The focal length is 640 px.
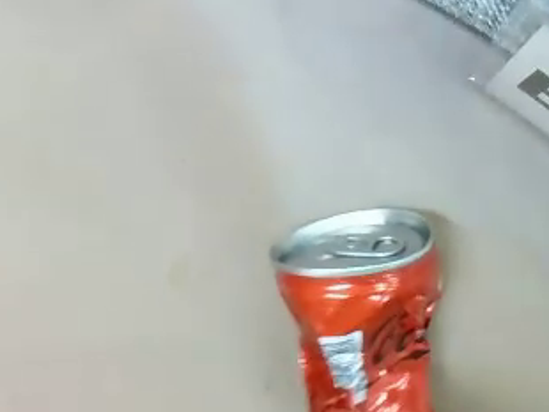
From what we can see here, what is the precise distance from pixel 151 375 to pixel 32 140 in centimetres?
11.5

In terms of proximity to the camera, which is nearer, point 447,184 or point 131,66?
point 447,184

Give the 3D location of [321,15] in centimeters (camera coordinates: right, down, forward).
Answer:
(1.5, -6.6, 21.4)

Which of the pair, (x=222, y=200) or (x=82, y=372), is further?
(x=82, y=372)

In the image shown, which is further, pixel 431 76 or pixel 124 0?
pixel 124 0

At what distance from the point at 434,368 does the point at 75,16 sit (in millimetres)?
197

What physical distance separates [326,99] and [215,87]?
0.042 meters

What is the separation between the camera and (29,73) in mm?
256

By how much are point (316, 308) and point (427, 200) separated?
2.39 inches

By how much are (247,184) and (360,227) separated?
50 mm

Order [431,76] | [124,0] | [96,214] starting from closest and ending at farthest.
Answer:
[431,76] < [124,0] < [96,214]

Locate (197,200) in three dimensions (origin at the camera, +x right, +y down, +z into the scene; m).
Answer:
(-0.030, -0.002, 0.245)

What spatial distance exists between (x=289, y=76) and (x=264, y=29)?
0.019 m

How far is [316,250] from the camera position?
201mm

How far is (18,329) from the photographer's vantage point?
0.294m

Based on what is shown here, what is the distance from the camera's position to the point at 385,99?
214 mm

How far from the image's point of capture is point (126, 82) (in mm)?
243

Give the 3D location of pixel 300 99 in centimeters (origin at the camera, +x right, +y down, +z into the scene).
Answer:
(0.9, -3.7, 22.4)

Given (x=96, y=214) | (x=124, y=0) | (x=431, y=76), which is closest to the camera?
(x=431, y=76)

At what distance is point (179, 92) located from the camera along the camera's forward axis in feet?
0.777

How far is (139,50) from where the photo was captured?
238 millimetres

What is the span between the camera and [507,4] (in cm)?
13.9

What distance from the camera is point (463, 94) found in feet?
0.675
